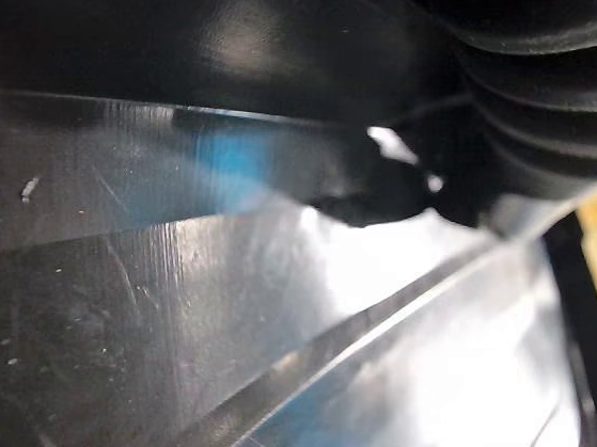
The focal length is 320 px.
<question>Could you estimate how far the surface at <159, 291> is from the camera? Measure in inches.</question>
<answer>3.2 in</answer>
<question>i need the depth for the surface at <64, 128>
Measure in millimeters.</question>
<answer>75 mm</answer>
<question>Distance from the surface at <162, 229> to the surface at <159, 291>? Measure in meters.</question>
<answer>0.015 m</answer>
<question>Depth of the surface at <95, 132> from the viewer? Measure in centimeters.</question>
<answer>7.8 cm</answer>
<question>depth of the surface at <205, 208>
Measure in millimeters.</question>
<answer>90 mm</answer>
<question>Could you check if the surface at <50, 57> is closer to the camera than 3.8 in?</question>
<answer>yes</answer>
